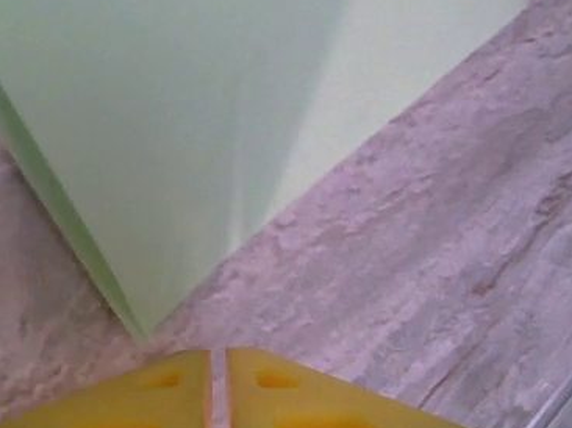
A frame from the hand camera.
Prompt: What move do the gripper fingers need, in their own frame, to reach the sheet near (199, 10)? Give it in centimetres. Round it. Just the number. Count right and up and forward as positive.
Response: (0, 5, 1)

